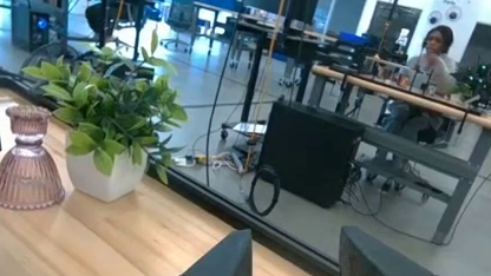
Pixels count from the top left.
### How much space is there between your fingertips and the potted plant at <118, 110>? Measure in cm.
32.8 centimetres

